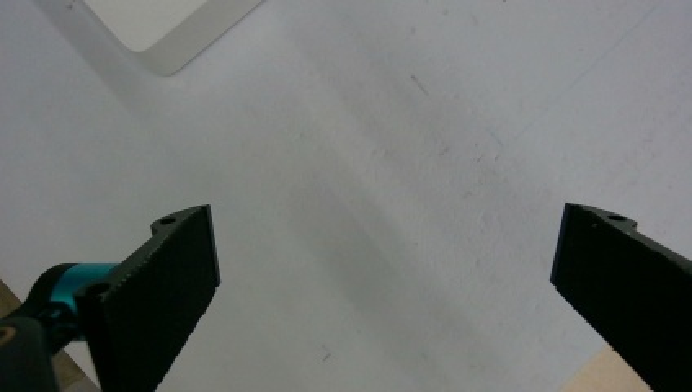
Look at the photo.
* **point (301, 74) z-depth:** 0.195 m
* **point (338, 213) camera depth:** 0.192 m
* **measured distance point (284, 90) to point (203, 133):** 0.050 m
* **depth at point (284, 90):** 0.194 m
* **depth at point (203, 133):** 0.191 m
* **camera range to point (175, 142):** 0.190 m
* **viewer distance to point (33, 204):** 0.185 m
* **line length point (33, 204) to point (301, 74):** 0.157 m
